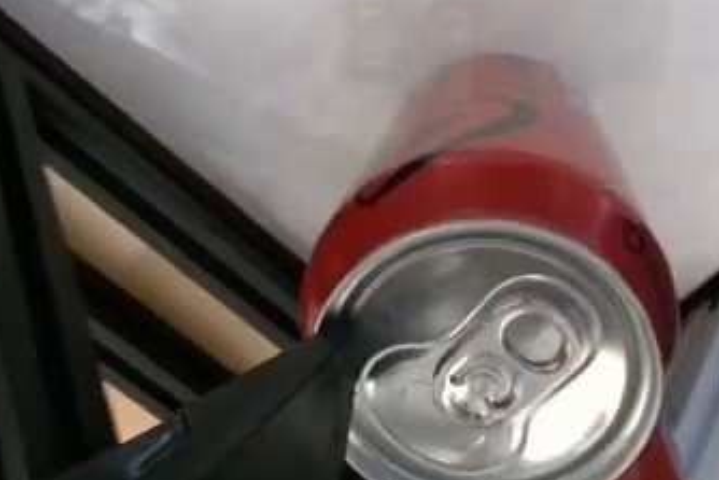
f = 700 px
delta to the red soda can located at <494, 306> (gripper frame): left 4 mm, up 9 mm, back 1 mm
